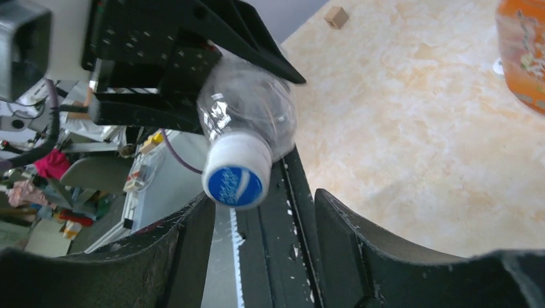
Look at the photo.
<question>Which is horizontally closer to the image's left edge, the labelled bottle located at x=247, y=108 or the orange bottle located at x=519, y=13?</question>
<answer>The labelled bottle.</answer>
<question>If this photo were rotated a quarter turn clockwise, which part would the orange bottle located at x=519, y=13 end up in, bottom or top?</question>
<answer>Bottom.</answer>
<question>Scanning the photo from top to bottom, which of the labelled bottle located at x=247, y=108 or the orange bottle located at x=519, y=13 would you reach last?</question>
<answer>The labelled bottle.</answer>
